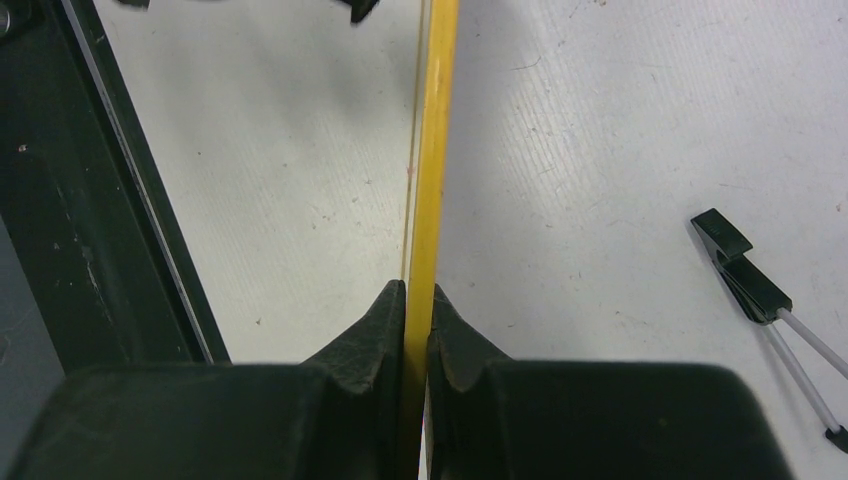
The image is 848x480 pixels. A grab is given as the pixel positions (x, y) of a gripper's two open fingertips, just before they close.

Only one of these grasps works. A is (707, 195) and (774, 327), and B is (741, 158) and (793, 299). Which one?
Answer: A

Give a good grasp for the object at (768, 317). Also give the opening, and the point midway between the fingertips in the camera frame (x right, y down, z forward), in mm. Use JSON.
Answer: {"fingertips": [[702, 280], [760, 251]], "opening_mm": 35, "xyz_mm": [183, 16, 254]}

